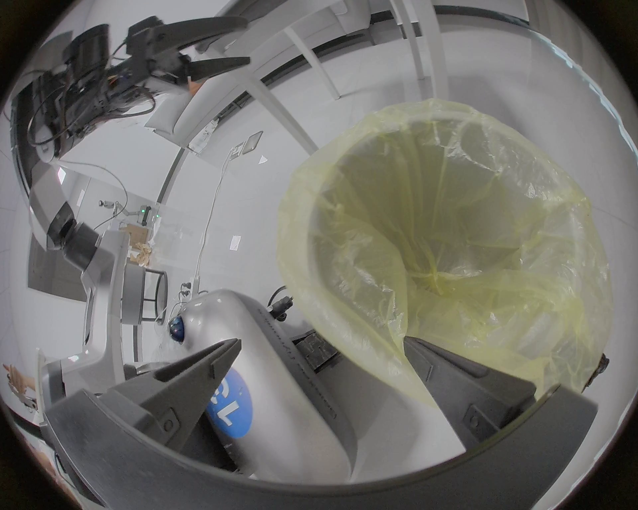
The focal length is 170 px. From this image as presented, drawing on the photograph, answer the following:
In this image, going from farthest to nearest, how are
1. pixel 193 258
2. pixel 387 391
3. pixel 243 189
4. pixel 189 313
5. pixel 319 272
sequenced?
pixel 193 258, pixel 243 189, pixel 387 391, pixel 189 313, pixel 319 272

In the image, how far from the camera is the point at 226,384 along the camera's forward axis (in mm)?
158

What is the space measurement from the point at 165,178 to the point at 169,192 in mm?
616

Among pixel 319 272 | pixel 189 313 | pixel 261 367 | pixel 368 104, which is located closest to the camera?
pixel 319 272

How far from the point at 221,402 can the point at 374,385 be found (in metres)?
0.290

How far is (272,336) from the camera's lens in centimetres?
20.1

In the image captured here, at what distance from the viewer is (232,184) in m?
0.793

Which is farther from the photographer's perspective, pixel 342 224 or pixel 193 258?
pixel 193 258

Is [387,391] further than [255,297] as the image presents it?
No

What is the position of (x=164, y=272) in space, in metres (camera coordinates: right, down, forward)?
(-1.346, 0.147, 1.195)

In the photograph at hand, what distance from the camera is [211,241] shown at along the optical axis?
0.772 metres

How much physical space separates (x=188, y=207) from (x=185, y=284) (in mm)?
776

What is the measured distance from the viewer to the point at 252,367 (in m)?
0.163

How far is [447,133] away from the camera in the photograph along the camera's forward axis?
112 millimetres

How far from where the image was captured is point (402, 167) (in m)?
0.156

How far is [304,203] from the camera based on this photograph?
0.161 m

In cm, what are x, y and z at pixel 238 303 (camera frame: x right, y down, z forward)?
(-11.0, 6.6, 22.1)

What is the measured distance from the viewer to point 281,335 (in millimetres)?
220

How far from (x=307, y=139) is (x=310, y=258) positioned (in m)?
0.402

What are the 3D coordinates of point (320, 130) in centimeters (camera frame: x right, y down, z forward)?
(1.0, -45.8, 54.5)

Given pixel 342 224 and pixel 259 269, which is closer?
pixel 342 224

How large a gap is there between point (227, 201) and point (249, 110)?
93.4 cm

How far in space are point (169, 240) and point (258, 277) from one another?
148.9 centimetres
